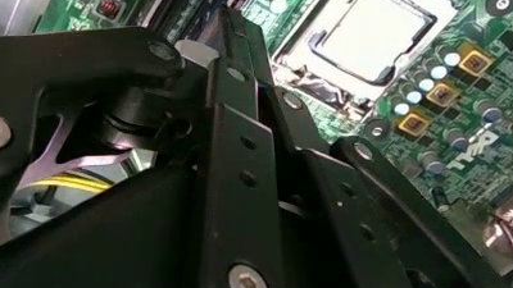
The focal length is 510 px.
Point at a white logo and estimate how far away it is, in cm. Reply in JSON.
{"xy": [486, 140], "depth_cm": 23.5}
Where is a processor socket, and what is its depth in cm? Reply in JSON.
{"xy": [364, 28], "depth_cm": 20.2}
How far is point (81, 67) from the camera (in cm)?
9.6
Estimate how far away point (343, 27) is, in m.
0.202
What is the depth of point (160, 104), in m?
0.110
